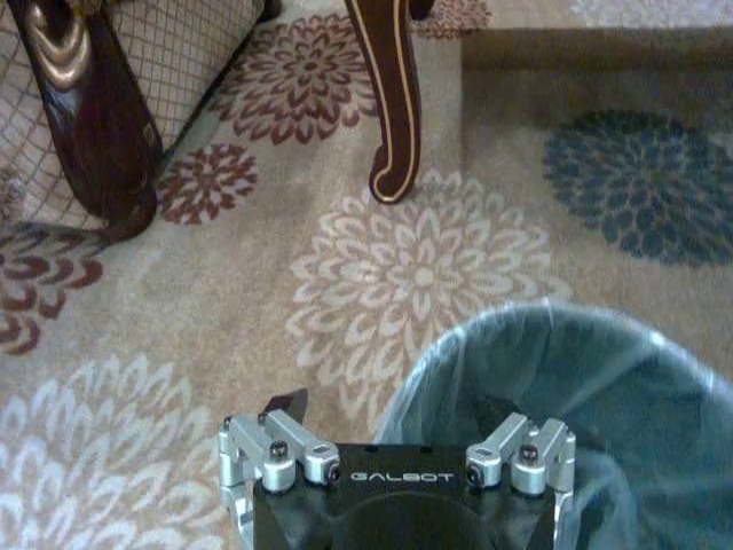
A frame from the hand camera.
Question: Tell me the distance from the viewpoint to the spot at (83, 222). Measure in cm.
Answer: 68.8 cm.

Question: how far away is the spot at (572, 181) from the camera in this shot
Measure in cm.
Answer: 71.8 cm from the camera.

Question: Where along the depth axis is the spot at (415, 281), counting from the camera, in cm?
Answer: Roughly 61.5 cm.

Question: What's the distance to the spot at (698, 244) from the camera position, in cm?
Answer: The spot at (698, 244) sits about 61.4 cm away.

Question: How long would a straight line from the spot at (698, 244) to the spot at (572, 181) be, in cm?
Answer: roughly 21.0 cm

Question: Compare the depth of the spot at (464, 182) and the spot at (243, 291). Which is farther?
Answer: It would be the spot at (464, 182).

Question: How far does the camera sit from the spot at (357, 218), in cm?
Answer: It's roughly 70.6 cm from the lens.

